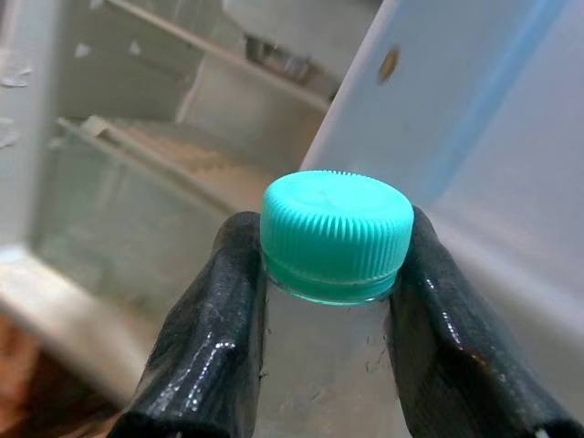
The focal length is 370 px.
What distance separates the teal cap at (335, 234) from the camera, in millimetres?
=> 63 millimetres
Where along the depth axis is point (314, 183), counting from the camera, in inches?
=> 3.1 inches
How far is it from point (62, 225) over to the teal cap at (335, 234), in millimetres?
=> 584 millimetres
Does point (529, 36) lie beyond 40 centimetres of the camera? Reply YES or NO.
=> NO
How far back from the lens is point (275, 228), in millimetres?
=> 69 millimetres
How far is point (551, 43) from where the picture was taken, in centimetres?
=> 17.7 centimetres
